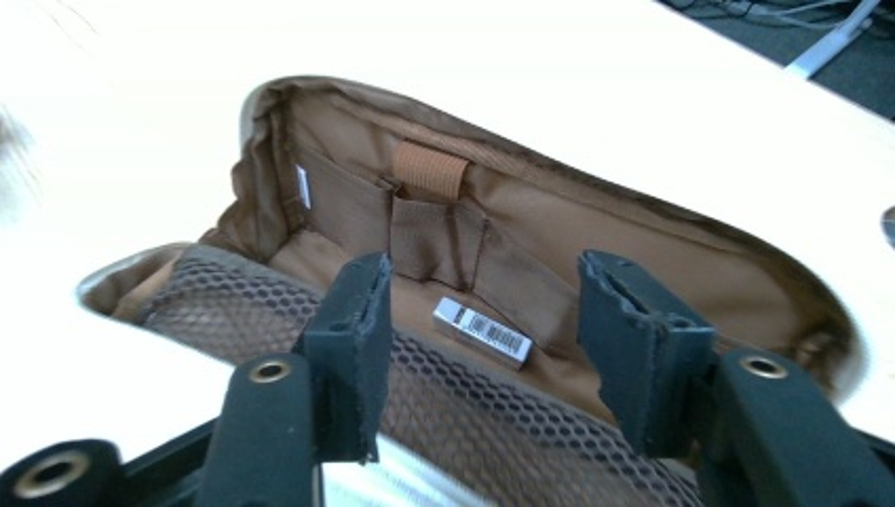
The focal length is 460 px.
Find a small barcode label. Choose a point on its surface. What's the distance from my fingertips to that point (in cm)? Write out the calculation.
Where the fingertips would meet: at (483, 280), depth: about 11.2 cm
Small barcode label: at (482, 330), depth: about 19.5 cm
Ahead = object depth - fingertip depth = 19.5 - 11.2 = 8.3 cm
Right of the fingertips: about 0.6 cm
Down from the fingertips: about 2.6 cm
Straight-line distance = sqrt(ahead^2 + right^2 + down^2) = sqrt(8.3^2 + 0.6^2 + 2.6^2) = 8.7 cm
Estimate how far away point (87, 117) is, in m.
0.270
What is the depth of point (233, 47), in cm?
30.9
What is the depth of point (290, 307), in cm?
15.1
